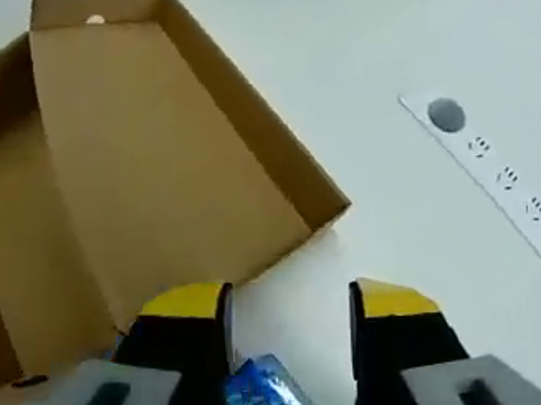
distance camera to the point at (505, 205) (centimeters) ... 26.3
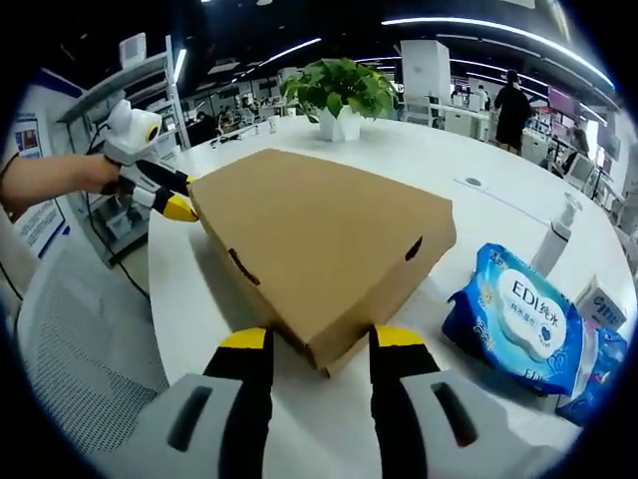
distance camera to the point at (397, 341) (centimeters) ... 8.5
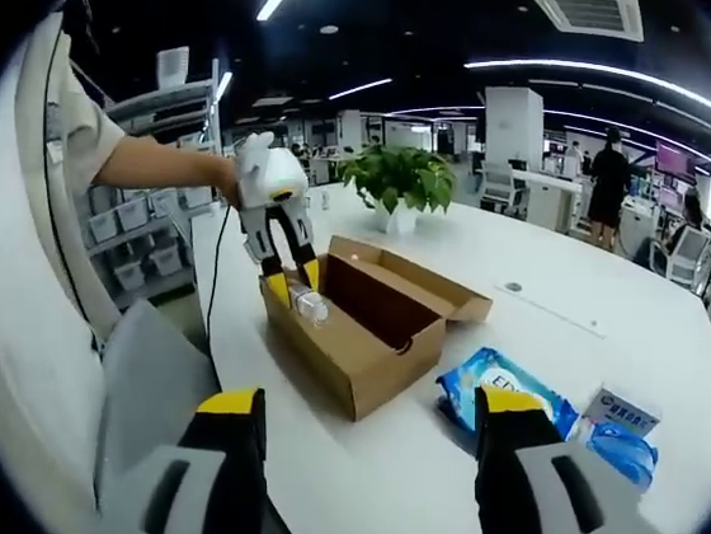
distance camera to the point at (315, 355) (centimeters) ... 31.8
